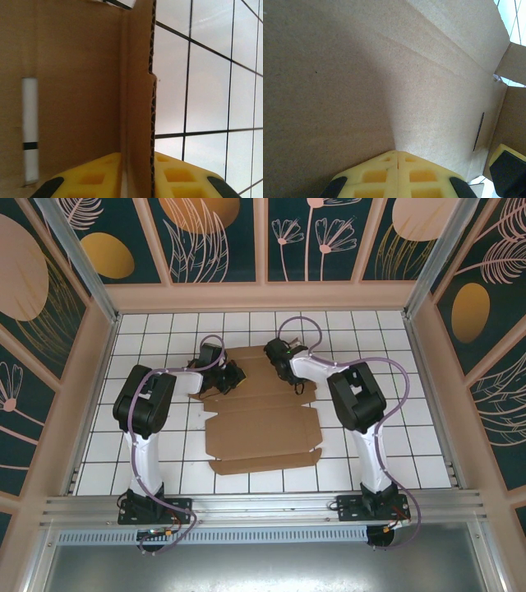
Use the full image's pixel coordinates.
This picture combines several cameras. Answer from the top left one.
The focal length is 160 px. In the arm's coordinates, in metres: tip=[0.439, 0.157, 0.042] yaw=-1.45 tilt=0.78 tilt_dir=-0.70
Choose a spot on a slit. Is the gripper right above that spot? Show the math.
Slit: pixel (30, 128)
Going straight down, the gripper lands at: (111, 150)
Error right in the picture: about -0.050 m
Error up in the picture: about 0.020 m
Picture right, in the arm's axes = (cos(yaw), sin(yaw)) = (cos(-1.45), sin(-1.45)) = (0.121, -0.993)
Picture up, in the arm's axes = (-sin(yaw), cos(yaw)) = (0.993, 0.121)
Move = error right * picture right + error up * picture up = -0.050 * (0.121, -0.993) + 0.020 * (0.993, 0.121) = (0.014, 0.052) m
New position = tip + move = (0.439, 0.157) + (0.014, 0.052) = (0.453, 0.209) m
Length of the move = sqrt(0.014^2 + 0.052^2) = 0.054 m
Lined up (within 0.02 m)? 0.054 >= 0.02, so no
